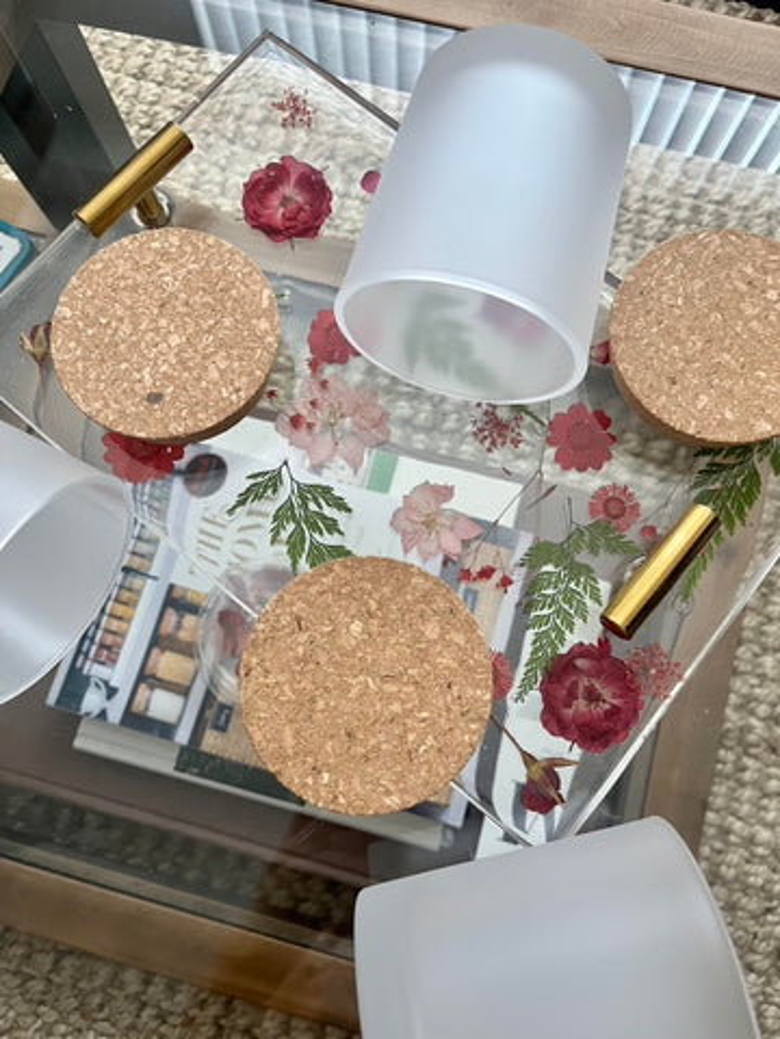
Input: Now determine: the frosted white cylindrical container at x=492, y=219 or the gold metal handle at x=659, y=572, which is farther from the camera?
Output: the gold metal handle
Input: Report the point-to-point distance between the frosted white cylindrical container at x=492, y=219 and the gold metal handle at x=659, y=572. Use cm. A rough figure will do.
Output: Just about 15 cm.
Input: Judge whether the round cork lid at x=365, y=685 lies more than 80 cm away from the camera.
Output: No
